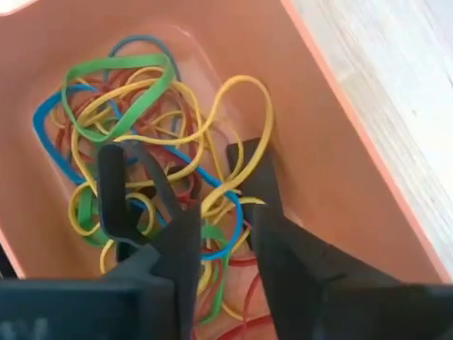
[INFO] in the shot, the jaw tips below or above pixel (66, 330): above
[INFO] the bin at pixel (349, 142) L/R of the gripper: right
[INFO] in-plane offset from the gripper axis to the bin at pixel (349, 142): 1.7 inches right and 1.1 inches up
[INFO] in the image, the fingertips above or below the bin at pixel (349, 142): below
